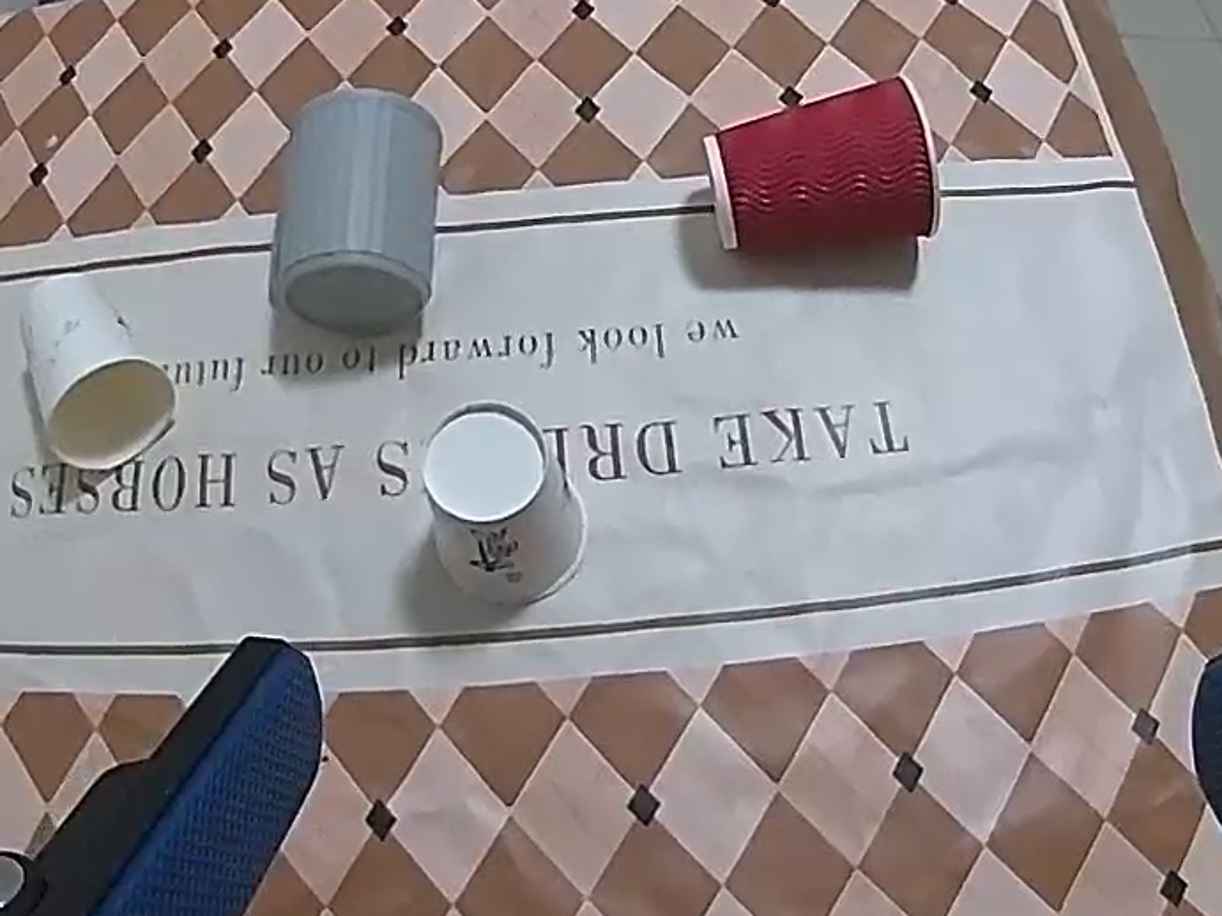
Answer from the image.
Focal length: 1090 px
Versus the red ribbed paper cup at pixel (821, 193), is the white paper cup at pixel (503, 506) further right or further left in the image? Answer: left
In the photo, does the grey mug lie right or left of the red ribbed paper cup at pixel (821, 193)? Answer: left
In the image, to move the grey mug to the white paper cup at pixel (503, 506), is the direction down or up? Answer: down
Using the white paper cup at pixel (503, 506) as the origin, is the red ribbed paper cup at pixel (821, 193) up or down along the image's vertical axis? Answer: up
Is the width of the red ribbed paper cup at pixel (821, 193) over 300 mm? Reply YES or NO. Answer: NO
